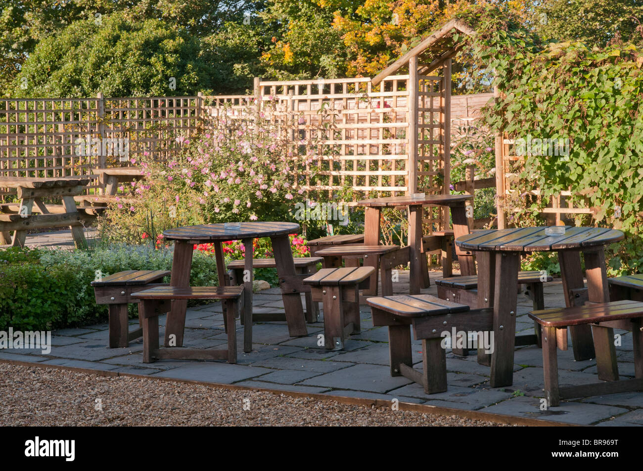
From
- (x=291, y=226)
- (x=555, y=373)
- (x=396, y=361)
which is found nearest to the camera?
(x=555, y=373)

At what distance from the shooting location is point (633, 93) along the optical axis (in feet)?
19.7

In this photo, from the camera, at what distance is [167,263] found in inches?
243

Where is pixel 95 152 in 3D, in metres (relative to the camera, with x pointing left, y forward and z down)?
(3.96, 12.70, -1.46)

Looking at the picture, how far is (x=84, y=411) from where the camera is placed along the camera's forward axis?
3.49 meters

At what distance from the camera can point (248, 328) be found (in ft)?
14.8

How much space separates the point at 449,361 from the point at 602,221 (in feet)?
10.1

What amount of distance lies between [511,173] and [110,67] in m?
12.7

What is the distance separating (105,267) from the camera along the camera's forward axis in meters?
5.81

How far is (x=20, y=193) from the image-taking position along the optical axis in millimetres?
8766

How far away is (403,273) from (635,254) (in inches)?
89.8

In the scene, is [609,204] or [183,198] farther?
[183,198]

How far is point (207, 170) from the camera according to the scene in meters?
8.92

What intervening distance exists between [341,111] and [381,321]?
5.46 metres

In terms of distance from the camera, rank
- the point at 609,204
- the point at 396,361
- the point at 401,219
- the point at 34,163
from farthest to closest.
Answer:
the point at 34,163 > the point at 401,219 > the point at 609,204 > the point at 396,361

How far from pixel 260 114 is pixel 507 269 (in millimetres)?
6305

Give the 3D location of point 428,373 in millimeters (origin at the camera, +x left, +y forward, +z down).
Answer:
(-522, 3547, 678)

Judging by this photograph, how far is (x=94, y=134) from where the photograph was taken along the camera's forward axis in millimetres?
12719

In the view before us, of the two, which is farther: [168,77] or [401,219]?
[168,77]

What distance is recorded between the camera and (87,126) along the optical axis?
12695mm

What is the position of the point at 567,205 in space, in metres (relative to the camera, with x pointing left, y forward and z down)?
(-2.52, 7.42, -0.30)

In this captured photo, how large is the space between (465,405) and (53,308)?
316 centimetres

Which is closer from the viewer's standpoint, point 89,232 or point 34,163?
point 89,232
